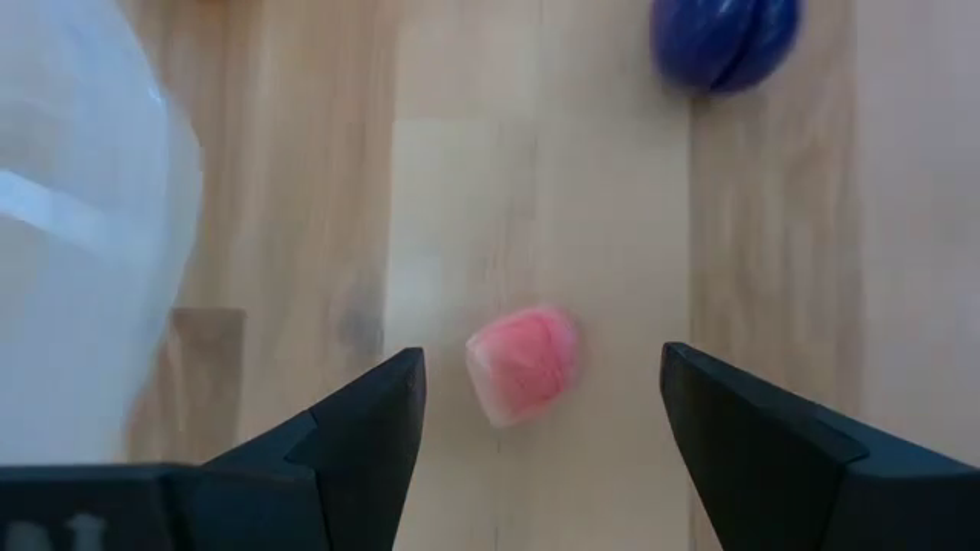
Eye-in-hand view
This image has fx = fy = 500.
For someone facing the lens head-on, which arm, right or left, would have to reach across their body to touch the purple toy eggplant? Right.
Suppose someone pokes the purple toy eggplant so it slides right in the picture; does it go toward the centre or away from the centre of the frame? Away from the centre.
